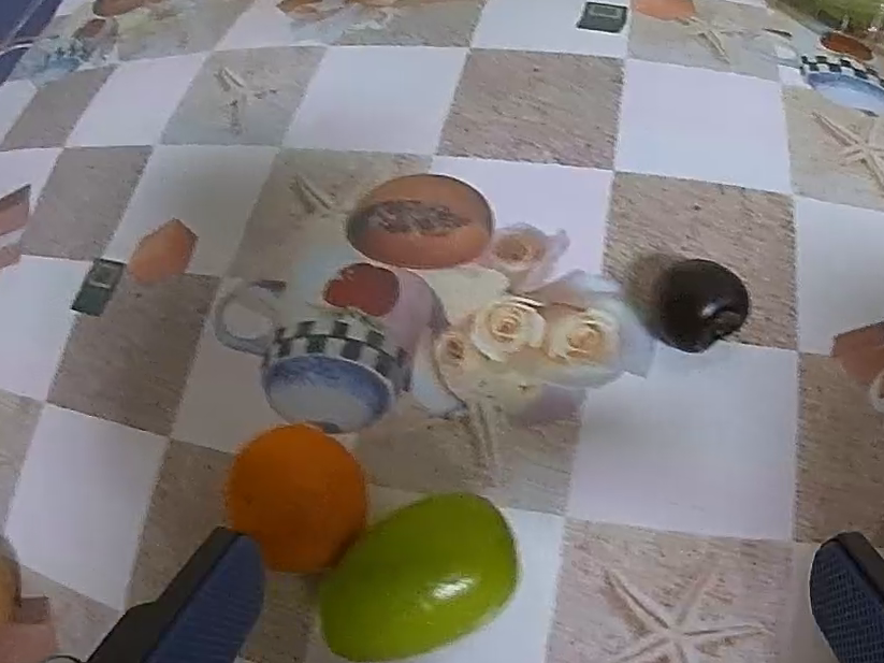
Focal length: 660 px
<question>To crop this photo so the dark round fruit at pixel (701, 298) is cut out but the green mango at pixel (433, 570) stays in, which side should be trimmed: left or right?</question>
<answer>right</answer>
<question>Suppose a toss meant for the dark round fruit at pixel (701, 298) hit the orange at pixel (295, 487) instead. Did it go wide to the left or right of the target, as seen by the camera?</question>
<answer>left</answer>
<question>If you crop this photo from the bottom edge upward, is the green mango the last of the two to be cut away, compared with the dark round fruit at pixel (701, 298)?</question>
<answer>no</answer>
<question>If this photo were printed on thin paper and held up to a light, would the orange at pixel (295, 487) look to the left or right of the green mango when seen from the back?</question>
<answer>right</answer>
